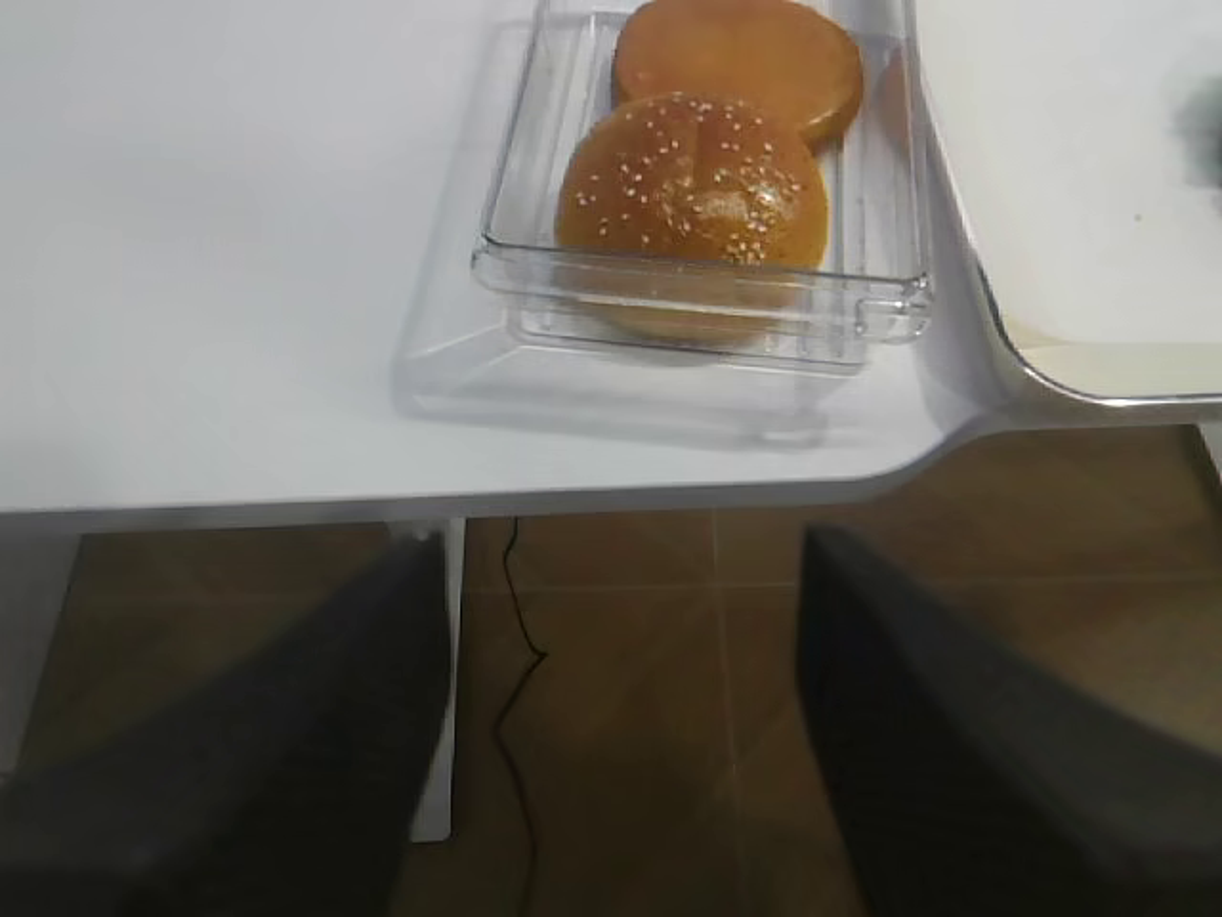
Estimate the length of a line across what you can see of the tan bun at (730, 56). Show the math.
Real size ≈ 9.4 cm
Edges: (623, 30), (862, 88)
Size in the image = √((862 − 623)² + (88 − 30)²) = 246 px
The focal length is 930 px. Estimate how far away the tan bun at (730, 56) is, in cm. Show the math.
Distance = focal length × real size ÷ size in the image = 930 × 9.4 ÷ 246 = 35.5 cm
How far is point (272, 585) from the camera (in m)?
1.122
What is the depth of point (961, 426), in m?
0.298
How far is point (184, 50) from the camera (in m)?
0.398
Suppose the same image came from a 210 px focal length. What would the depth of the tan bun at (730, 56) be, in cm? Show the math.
Distance = focal length × real size ÷ size in the image = 210 × 9.4 ÷ 246 = 8.0 cm
